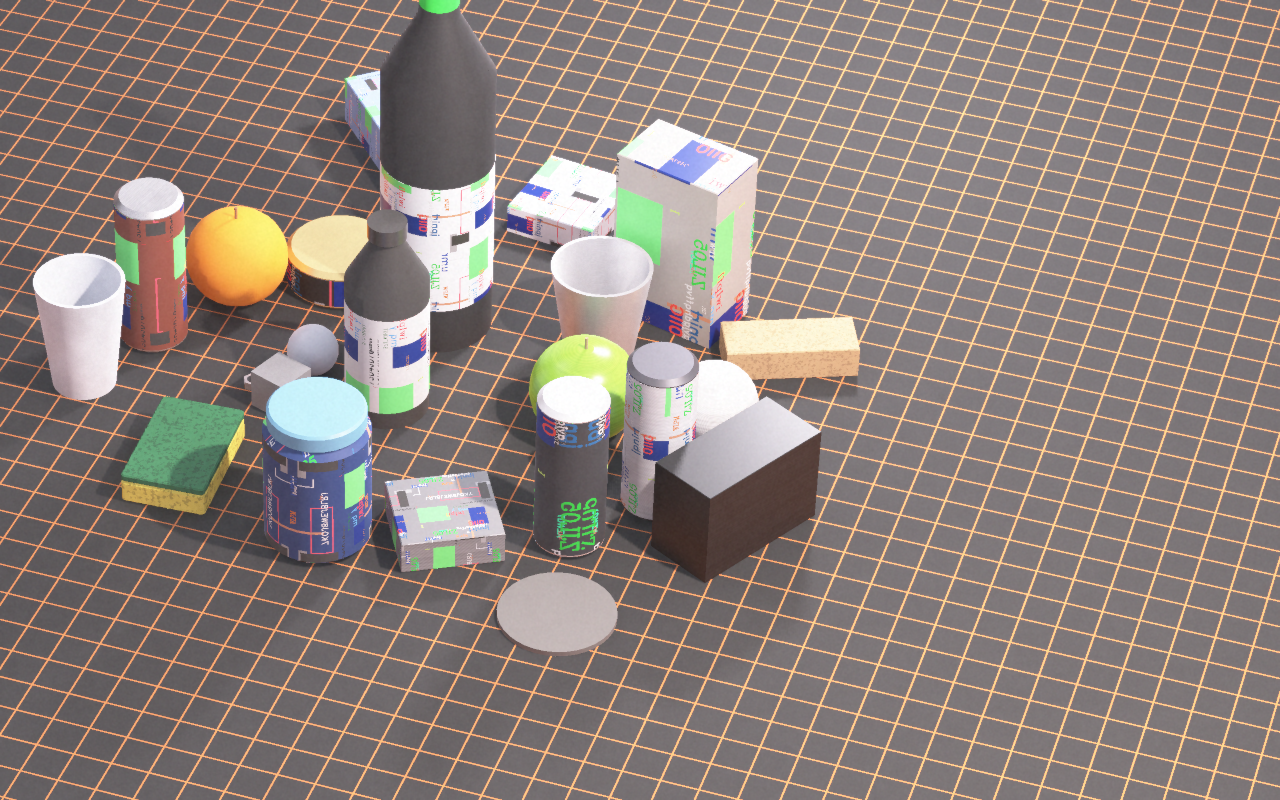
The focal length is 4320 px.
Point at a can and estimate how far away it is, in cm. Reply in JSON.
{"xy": [571, 466], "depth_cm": 310.8}
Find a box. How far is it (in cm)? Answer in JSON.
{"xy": [564, 204], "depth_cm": 346.8}
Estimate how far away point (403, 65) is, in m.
3.21
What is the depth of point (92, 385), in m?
3.28
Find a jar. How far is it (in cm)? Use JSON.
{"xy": [317, 470], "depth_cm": 308.9}
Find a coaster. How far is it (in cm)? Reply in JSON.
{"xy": [557, 614], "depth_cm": 311.1}
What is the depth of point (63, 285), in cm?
328.3
